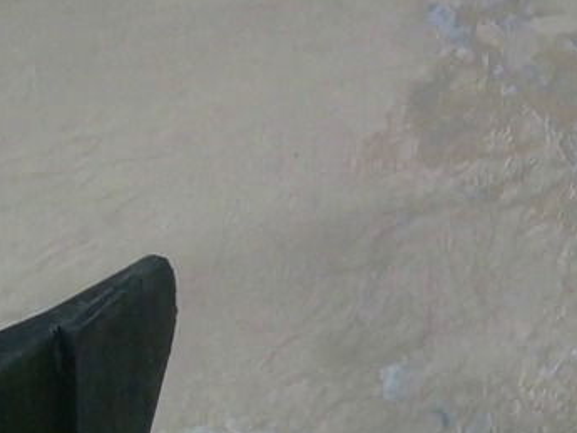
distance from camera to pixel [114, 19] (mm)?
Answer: ~292 millimetres.
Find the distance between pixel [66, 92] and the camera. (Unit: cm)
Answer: ~27.6 centimetres.
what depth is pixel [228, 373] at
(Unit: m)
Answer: ~0.215 metres.
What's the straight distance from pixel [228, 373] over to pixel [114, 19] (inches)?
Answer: ~6.0 inches.
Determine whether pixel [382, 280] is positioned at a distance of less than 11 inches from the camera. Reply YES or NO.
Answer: YES.
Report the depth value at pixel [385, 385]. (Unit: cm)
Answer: ~20.7 centimetres.
